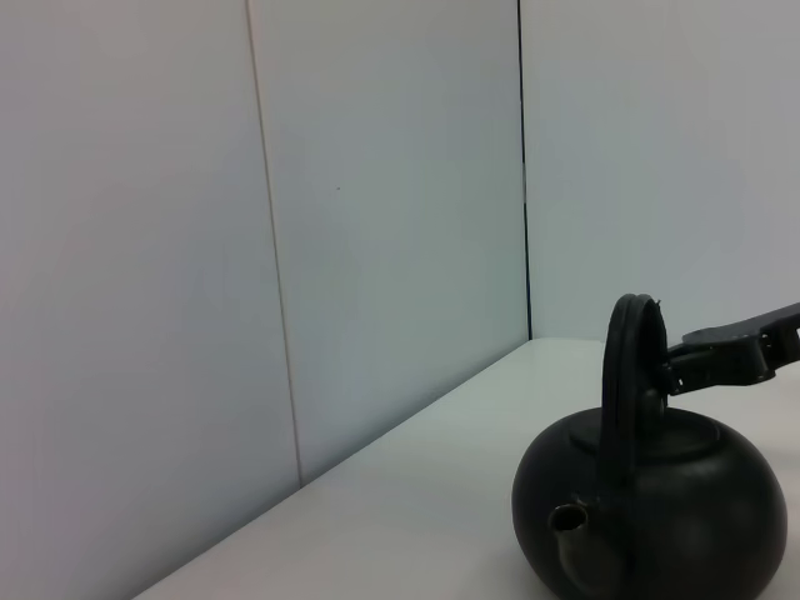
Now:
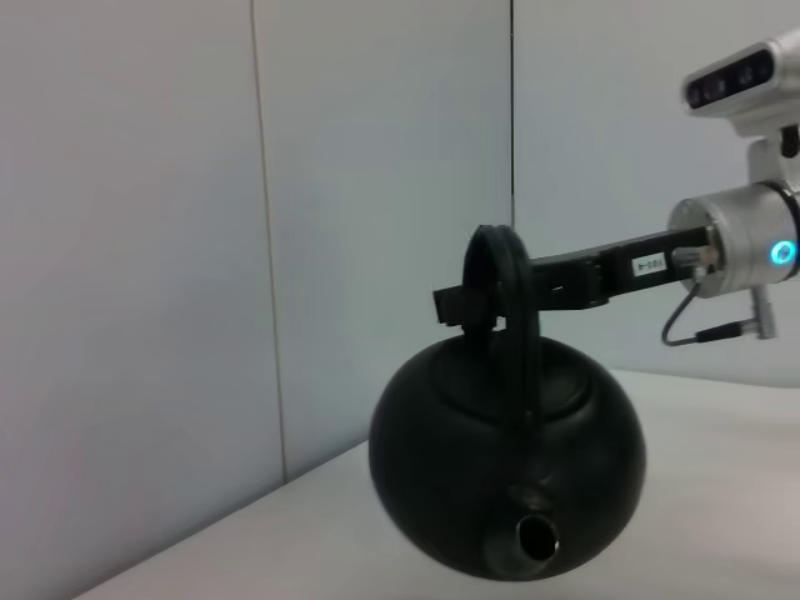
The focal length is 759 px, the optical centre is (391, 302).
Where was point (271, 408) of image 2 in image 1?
[283, 407]
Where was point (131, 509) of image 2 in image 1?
[140, 528]
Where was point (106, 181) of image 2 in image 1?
[92, 173]
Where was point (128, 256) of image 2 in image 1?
[120, 255]
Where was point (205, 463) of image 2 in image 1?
[216, 472]
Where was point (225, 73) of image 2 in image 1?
[216, 46]
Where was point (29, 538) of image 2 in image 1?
[30, 570]
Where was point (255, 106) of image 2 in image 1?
[250, 82]
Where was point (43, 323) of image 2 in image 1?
[30, 335]
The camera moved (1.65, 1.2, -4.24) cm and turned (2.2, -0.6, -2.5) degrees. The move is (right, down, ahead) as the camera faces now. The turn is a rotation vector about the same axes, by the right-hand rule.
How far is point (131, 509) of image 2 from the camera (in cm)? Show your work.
Match in image 1: (140, 528)
Lens distortion: small
With the camera's turn undone = (140, 528) rotated by (-2.2, 0.6, 2.5) degrees = (136, 548)
Shift in y = 548 − 509 = 39 px
Pixels from centre = 548 − 302 = 246 px
Depth = (focal length × move down − pixels from centre × move ahead) / shift = (759 × 1.2 − 246 × (-4.24)) / 39 = (910.8 − (-1043.04)) / 39 = 1953.84 / 39 = 50.1 cm
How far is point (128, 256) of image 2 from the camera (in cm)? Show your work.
Match in image 1: (120, 255)
Lens distortion: small
With the camera's turn undone = (120, 255) rotated by (-2.2, 0.6, 2.5) degrees = (131, 273)
Shift in y = 273 − 256 = 17 px
Pixels from centre = 273 − 302 = -29 px
Depth = (focal length × move down − pixels from centre × move ahead) / shift = (759 × 1.2 − (-29) × (-4.24)) / 17 = (910.8 − 122.96) / 17 = 787.84 / 17 = 46.3 cm
